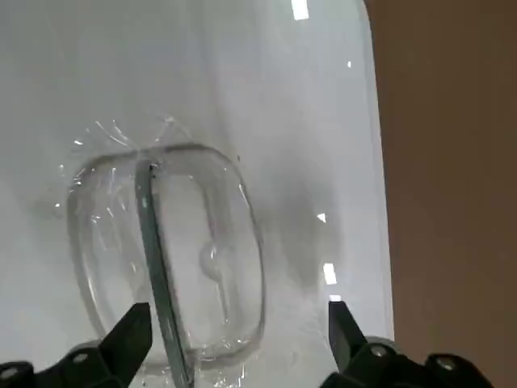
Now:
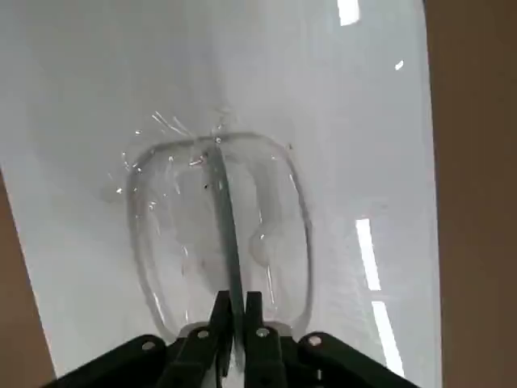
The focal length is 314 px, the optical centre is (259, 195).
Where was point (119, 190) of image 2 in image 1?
[57, 204]
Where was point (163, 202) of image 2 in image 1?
[107, 217]
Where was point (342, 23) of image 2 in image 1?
[297, 16]
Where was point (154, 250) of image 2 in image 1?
[98, 269]
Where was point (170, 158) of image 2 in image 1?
[113, 170]
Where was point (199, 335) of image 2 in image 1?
on the gripper
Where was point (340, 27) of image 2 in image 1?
[295, 19]
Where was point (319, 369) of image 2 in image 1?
on the gripper
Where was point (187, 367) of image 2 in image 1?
on the gripper
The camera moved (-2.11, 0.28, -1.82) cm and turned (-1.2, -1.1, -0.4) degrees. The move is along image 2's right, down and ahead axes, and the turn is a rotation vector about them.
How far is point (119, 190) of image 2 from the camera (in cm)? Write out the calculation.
In image 1: (57, 204)
Lens distortion: small
Without the rotation = (57, 204) rotated by (1.2, 1.1, 0.4) degrees = (65, 196)
Shift in x = 65 − 119 = -54 px
Pixels from centre = 65 − 259 = -194 px
Depth = (focal length × move right − pixels from centre × move ahead) / shift = (314 × (-2.11) − (-194) × (-1.82)) / (-54) = (-662.54 − 353.08) / (-54) = -1015.62 / (-54) = 18.8 cm
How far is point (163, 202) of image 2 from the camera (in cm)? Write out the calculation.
In image 1: (107, 217)
Lens distortion: small
Without the rotation = (107, 217) rotated by (1.2, 1.1, 0.4) degrees = (114, 209)
Shift in x = 114 − 163 = -49 px
Pixels from centre = 114 − 259 = -145 px
Depth = (focal length × move right − pixels from centre × move ahead) / shift = (314 × (-2.11) − (-145) × (-1.82)) / (-49) = (-662.54 − 263.9) / (-49) = -926.44 / (-49) = 18.9 cm
